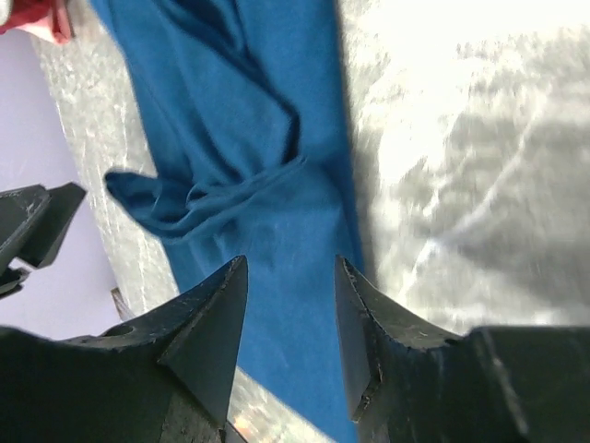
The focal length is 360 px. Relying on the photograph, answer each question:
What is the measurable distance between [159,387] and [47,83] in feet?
2.005

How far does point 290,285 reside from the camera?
21.0cm

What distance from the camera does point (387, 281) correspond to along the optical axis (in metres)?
0.180

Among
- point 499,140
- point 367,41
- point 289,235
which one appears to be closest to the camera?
point 499,140

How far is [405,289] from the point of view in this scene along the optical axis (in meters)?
0.174

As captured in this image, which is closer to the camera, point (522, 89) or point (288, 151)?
point (522, 89)

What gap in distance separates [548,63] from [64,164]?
68.5 cm

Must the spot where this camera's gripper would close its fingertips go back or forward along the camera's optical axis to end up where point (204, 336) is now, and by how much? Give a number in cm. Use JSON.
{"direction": "back", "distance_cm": 6.2}

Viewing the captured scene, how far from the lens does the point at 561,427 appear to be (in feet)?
0.093

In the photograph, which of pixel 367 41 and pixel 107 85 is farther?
pixel 107 85

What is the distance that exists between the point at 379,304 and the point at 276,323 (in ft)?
0.498

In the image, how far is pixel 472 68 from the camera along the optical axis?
0.118 meters

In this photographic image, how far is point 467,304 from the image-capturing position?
152 mm

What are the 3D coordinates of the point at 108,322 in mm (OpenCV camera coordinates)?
(-414, 219, 765)

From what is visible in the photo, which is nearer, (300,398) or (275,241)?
(275,241)

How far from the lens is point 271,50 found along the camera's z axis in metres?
0.169

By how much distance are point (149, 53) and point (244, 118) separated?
78 mm

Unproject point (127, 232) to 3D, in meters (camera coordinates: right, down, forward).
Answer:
(-0.241, 0.017, 0.497)

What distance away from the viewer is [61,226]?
0.953ft

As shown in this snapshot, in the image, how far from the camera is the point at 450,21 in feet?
0.387

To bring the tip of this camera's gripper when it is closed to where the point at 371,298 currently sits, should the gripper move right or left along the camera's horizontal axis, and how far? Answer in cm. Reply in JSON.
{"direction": "right", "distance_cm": 2.4}

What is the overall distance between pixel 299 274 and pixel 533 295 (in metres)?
0.112

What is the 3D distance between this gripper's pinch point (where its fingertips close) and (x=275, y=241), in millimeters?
59

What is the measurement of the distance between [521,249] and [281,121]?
0.383 feet

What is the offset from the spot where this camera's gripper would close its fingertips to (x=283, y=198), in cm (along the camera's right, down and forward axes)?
(-0.5, -2.9, 4.2)

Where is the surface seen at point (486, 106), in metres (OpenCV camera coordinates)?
(0.061, -0.038, 0.120)

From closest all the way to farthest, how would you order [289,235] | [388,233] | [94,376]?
[94,376], [388,233], [289,235]
